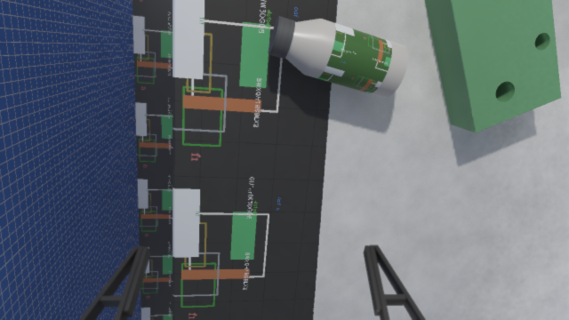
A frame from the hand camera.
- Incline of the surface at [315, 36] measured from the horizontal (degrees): 31
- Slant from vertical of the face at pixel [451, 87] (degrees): 0
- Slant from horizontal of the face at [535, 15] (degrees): 0
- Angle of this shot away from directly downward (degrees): 19
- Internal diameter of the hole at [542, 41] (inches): 0.6
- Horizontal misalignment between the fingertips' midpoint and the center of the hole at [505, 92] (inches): 9.2
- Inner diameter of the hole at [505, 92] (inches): 0.7
